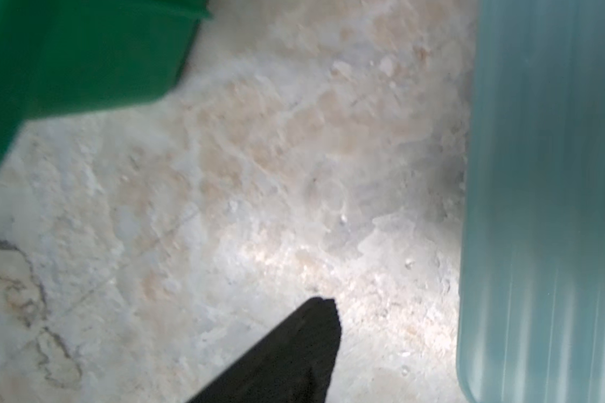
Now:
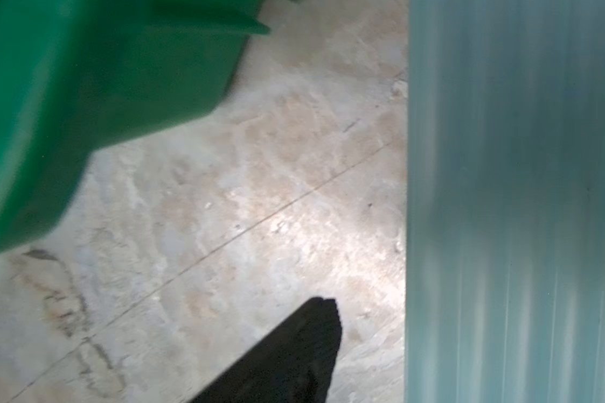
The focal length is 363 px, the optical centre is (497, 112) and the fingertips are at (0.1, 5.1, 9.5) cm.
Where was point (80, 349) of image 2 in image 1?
[39, 339]
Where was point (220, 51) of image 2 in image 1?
[162, 34]
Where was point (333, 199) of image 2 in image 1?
[279, 176]
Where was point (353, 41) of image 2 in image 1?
[293, 26]
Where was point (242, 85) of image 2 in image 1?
[193, 72]
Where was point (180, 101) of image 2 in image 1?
[129, 81]
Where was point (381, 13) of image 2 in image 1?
out of view
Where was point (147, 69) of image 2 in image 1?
[92, 42]
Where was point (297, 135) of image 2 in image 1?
[245, 116]
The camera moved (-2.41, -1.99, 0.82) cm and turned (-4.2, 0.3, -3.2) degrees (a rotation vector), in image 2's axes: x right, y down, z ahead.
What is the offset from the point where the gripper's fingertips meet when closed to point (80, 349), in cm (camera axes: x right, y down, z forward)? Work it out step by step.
Same point in image 1: (39, 339)
Lens distortion: small
With the camera's turn undone = (39, 339) rotated by (4.2, -0.3, 3.2) degrees = (41, 280)
Disparity in y = 280 - 349 = -69 px
Pixels from centre = 280 - 112 = 168 px
Depth = (focal length × move down - pixels from centre × move ahead) / disparity = (363 × (-1.99) - 168 × 0.82) / (-69) = (-722.37 - 137.76) / (-69) = -860.13 / (-69) = 12.5 cm
Right of the camera ≈ -14.4 cm
Down from the camera ≈ 7.6 cm
Offset = (right, down, depth) - fingertips = (-14.4, 7.6, 12.5) - (0.1, 5.1, 9.5) = (-14.5, 2.5, 3.0) cm
Is that point where the fingertips would close? no
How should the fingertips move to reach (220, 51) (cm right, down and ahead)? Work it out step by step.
Same point in image 1: (162, 34)
Lens distortion: small
With the camera's turn undone = (162, 34) rotated by (4.2, -0.3, 3.2) degrees = (157, -14)
Disparity in y = -14 - 51 = -65 px
Pixels from centre = -14 - 112 = -126 px
Depth = (focal length × move down - pixels from centre × move ahead) / disparity = (363 × (-1.99) - (-126) × 0.82) / (-65) = (-722.37 - (-103.32)) / (-65) = -619.05 / (-65) = 9.5 cm
Right of the camera = (x - centre x) × depth / focal length = (220 - 497) × 9.5 / 363 = -7.2 cm
Down from the camera = (y - centre y) × depth / focal length = (51 - 112) × 9.5 / 363 = -1.6 cm
Offset = (right, down, depth) - fingertips = (-7.2, -1.6, 9.5) - (0.1, 5.1, 9.5) = (-7.3, -6.7, 0.0) cm
Is that point where the fingertips would close? no
